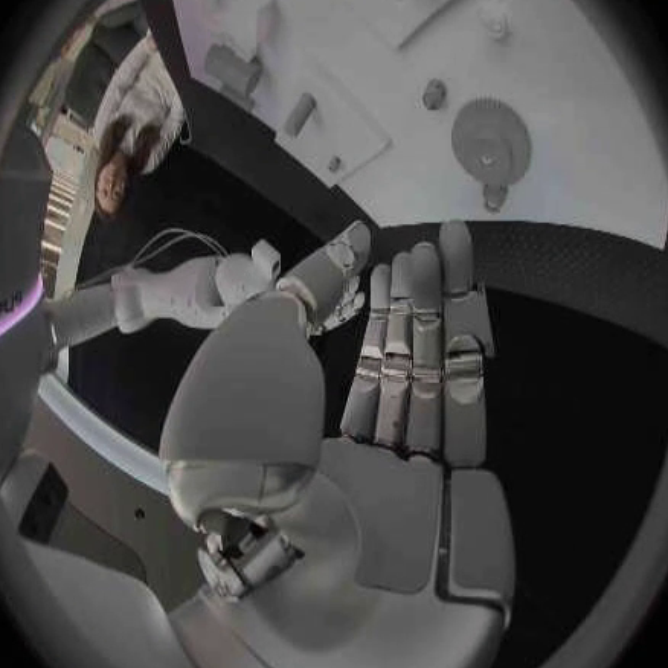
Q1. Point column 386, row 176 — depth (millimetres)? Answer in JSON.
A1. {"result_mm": 232}

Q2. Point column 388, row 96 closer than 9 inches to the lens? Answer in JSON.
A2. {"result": true}

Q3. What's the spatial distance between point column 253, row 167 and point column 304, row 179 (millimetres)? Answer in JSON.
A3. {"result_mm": 163}

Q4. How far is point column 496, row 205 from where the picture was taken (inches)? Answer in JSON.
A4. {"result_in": 5.4}

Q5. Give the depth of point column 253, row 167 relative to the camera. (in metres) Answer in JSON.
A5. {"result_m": 0.412}

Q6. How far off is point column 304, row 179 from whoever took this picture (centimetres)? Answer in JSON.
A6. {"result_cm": 36.0}

